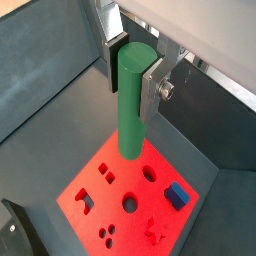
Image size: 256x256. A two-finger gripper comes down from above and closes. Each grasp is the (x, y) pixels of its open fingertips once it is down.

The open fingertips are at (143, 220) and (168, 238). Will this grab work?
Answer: Yes

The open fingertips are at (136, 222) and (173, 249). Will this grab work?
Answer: Yes

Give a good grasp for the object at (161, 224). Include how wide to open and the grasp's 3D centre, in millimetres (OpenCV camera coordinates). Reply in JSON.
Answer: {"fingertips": [[148, 210], [160, 248]], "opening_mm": 55, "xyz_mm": [58, 150, 308]}

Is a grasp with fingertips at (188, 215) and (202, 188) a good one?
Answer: No

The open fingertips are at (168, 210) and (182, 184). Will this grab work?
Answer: Yes

